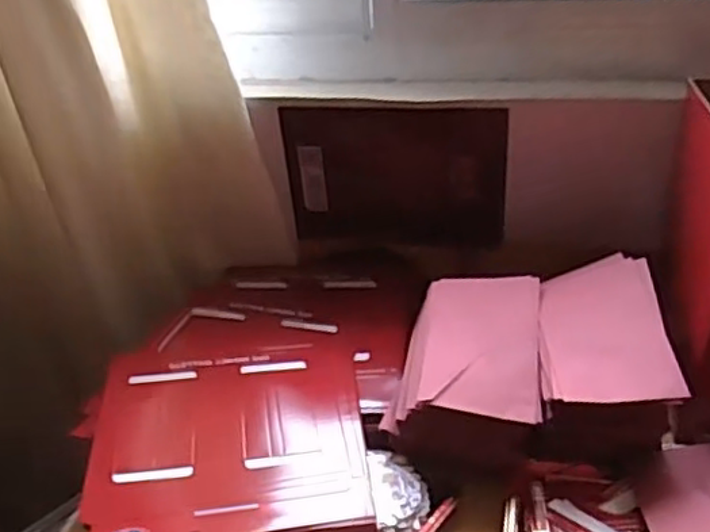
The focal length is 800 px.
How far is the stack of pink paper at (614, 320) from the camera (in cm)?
66.6
